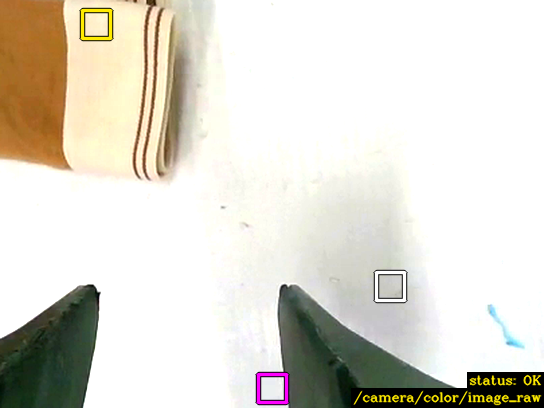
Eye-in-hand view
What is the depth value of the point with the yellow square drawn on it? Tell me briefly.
Depth: 16.8cm.
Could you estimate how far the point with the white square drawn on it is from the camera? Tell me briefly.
Maybe 17.6cm.
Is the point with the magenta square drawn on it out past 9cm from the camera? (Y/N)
Y
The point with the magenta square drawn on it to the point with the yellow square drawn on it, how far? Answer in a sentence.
They're about 14.2cm apart.
